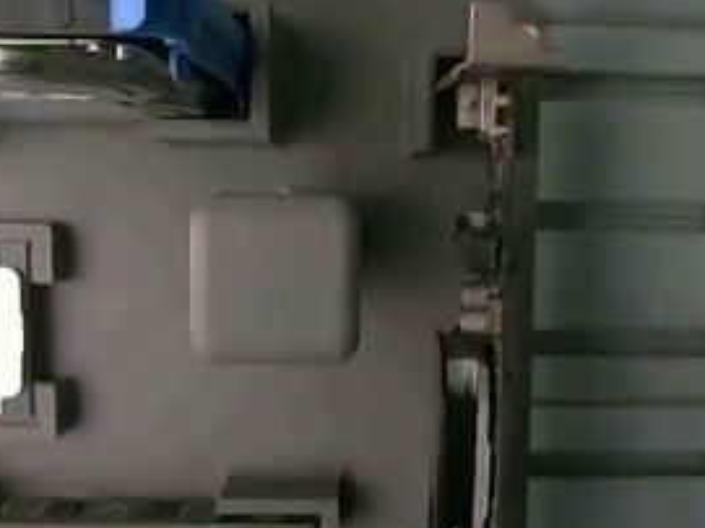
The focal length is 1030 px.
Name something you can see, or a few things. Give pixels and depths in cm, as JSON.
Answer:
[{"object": "gpu", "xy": [456, 526], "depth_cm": 24.4}, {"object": "memory stick", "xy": [89, 508], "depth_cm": 30.9}, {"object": "tray", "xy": [141, 420], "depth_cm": 31.8}]

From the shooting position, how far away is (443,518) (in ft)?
0.802

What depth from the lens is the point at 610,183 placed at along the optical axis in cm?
31.5

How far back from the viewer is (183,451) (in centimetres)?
31.8

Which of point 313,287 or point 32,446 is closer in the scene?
point 313,287

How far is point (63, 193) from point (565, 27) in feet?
0.525

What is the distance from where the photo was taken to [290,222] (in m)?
0.174

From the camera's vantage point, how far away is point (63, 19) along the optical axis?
6.42 inches

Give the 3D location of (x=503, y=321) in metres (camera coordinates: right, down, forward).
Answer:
(0.036, 0.014, 0.240)

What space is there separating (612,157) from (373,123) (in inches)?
2.93

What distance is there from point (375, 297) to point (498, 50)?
0.447 feet

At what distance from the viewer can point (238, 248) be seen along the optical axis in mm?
174

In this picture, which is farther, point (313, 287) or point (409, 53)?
point (409, 53)

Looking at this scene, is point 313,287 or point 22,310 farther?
point 22,310

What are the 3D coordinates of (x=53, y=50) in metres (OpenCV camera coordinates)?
(-0.047, -0.034, 0.166)

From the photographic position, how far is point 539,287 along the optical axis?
31.8 cm

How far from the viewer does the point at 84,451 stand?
1.045 ft

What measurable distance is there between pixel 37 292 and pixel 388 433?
4.55 inches
